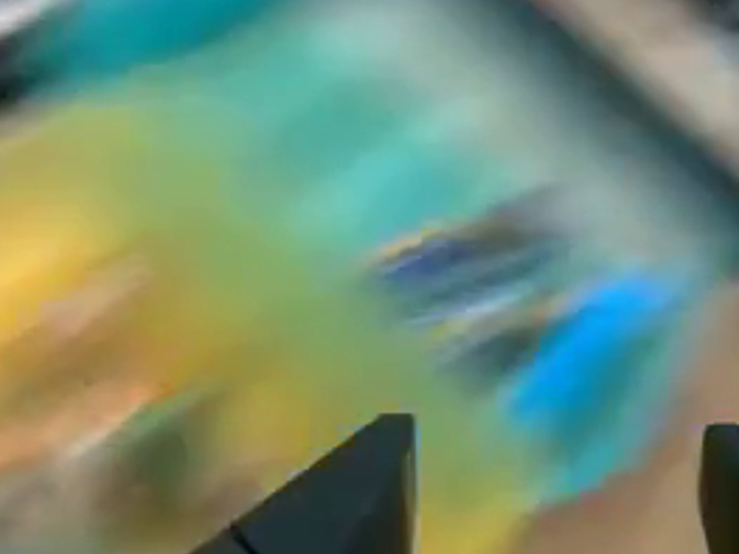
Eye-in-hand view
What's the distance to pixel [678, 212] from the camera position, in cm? 48.0cm.
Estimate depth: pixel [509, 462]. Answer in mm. 303mm.
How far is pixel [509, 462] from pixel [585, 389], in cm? 7.6cm.
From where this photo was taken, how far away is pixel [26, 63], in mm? 361mm.
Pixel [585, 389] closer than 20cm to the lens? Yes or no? No.
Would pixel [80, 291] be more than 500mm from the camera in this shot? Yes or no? No.
